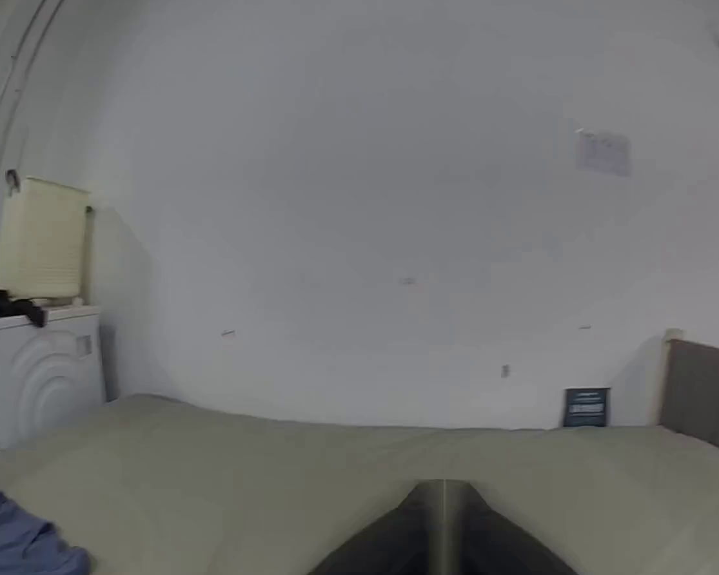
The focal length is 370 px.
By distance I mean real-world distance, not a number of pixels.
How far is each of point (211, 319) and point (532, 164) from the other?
124.8cm

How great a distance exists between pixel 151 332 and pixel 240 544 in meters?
1.10

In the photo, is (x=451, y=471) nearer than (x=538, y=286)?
Yes

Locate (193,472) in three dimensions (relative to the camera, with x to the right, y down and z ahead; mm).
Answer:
(-412, 411, 747)

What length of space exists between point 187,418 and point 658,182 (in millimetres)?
1845

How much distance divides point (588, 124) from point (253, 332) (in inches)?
54.96

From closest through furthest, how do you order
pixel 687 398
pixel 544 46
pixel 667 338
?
pixel 687 398, pixel 667 338, pixel 544 46

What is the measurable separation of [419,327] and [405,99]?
0.79 m

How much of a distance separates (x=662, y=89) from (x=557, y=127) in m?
0.56

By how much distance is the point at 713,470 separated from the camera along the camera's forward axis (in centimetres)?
48.5

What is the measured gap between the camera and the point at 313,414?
1.21 meters

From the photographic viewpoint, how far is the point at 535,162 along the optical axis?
1.09 meters

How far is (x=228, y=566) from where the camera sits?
445 mm

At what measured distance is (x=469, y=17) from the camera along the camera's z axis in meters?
1.13

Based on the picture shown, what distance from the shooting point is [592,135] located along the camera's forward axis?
3.429 feet

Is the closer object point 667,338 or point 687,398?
point 687,398

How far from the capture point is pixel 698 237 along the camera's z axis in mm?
948

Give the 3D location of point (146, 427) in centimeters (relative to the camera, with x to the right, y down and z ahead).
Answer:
(-69.0, 40.2, 98.8)

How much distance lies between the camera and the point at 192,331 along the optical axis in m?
1.32

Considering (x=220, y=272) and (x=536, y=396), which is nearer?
(x=536, y=396)

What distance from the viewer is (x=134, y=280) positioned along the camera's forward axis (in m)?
1.39

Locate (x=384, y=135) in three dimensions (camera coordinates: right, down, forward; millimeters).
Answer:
(64, -517, 1192)

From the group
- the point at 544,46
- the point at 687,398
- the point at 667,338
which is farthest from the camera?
the point at 544,46
